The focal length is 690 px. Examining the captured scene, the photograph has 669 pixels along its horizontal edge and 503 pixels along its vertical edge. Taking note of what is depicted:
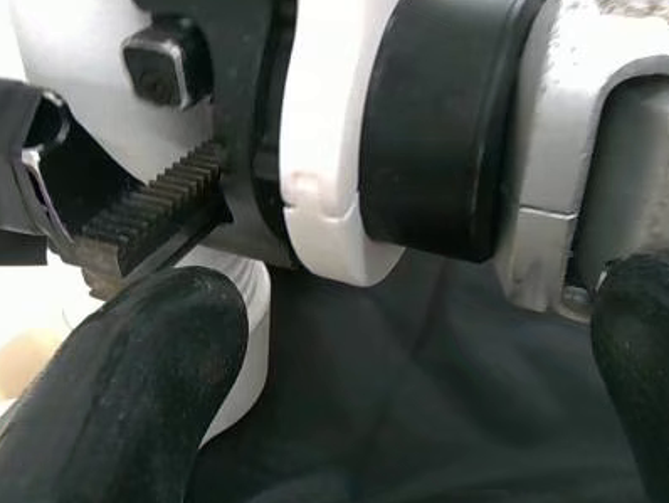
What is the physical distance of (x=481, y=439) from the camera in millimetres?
202

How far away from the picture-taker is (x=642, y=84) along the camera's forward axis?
9.0 centimetres

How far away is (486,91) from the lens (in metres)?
0.097

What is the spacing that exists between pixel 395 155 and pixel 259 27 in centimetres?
2.8

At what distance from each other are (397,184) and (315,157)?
0.014 metres

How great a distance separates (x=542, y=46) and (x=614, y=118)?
14 millimetres

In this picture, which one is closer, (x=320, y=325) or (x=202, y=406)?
(x=202, y=406)

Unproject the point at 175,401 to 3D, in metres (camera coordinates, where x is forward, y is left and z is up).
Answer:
(0.076, 0.017, -0.017)

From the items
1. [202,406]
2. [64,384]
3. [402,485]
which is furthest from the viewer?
[402,485]

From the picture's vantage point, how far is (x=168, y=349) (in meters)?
0.076

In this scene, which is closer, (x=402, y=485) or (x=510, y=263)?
(x=510, y=263)

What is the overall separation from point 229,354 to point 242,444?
0.360 feet

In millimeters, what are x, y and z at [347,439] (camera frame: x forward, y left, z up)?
(200, -4, -55)

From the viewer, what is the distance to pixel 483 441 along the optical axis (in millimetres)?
202

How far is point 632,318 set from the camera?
0.084 meters

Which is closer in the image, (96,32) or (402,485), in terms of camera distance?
(96,32)

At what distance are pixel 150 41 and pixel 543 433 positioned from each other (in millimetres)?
159

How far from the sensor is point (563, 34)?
9.3 centimetres

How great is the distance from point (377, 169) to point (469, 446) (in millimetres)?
123

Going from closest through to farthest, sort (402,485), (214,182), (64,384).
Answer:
(64,384), (214,182), (402,485)

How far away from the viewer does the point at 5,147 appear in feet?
0.353

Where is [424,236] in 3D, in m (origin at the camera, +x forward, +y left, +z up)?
(0.112, -0.015, 0.003)

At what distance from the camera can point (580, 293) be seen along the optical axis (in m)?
0.110
